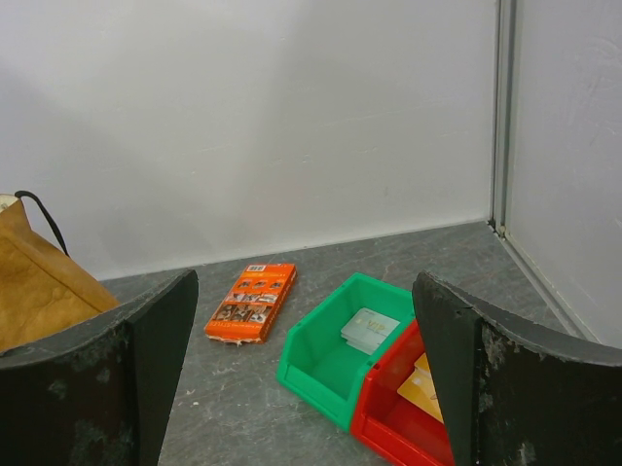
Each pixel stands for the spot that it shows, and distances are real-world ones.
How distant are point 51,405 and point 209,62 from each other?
691 mm

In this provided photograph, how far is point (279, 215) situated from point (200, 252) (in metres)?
0.208

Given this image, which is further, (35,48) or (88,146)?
(88,146)

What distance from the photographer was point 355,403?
15.81 inches

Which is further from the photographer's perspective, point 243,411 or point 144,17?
point 144,17

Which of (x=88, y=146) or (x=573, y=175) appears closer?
(x=573, y=175)

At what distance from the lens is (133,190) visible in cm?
78.7

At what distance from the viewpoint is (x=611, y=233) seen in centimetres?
44.5

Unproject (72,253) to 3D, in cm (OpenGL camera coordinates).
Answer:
(-55.1, -4.7, -87.1)

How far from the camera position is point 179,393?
20.94 inches

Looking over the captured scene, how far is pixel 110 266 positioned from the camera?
883 mm

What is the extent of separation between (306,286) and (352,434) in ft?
1.025

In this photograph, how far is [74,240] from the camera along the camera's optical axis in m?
0.854

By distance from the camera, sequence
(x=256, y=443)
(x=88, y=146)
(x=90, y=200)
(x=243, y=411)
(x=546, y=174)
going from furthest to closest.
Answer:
1. (x=90, y=200)
2. (x=88, y=146)
3. (x=546, y=174)
4. (x=243, y=411)
5. (x=256, y=443)

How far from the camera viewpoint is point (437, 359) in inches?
4.86

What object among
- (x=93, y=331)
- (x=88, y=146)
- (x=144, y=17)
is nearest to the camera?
(x=93, y=331)

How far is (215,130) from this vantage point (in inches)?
28.31

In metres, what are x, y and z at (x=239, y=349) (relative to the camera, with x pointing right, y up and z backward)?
(-0.109, -0.179, -0.583)

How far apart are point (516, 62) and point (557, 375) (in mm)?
686

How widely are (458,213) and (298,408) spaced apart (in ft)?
1.675

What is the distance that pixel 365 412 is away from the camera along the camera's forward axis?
397mm

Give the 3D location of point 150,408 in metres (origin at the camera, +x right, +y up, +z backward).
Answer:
(-0.045, -0.049, -0.105)

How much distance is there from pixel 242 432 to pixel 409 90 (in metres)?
0.593
